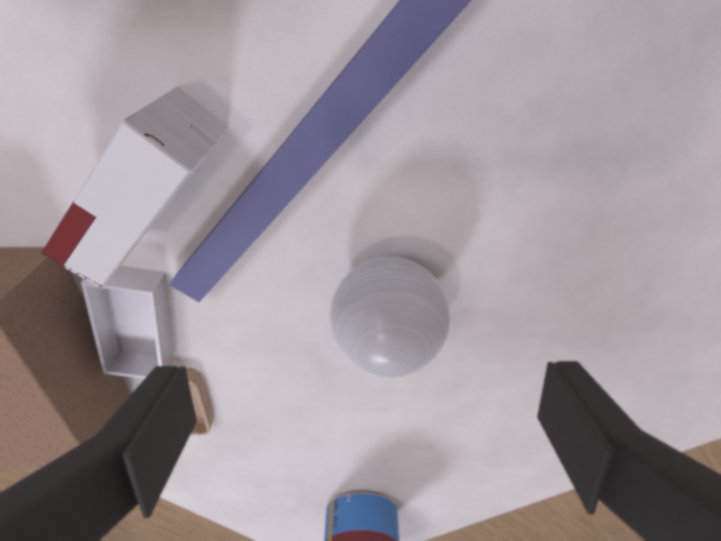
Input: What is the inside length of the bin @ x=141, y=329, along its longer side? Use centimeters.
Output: around 7.6 cm
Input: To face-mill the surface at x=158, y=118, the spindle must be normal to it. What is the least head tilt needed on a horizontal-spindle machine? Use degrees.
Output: around 0 degrees
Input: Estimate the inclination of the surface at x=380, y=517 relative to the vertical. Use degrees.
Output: around 0 degrees
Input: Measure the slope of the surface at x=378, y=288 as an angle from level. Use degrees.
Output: around 67 degrees
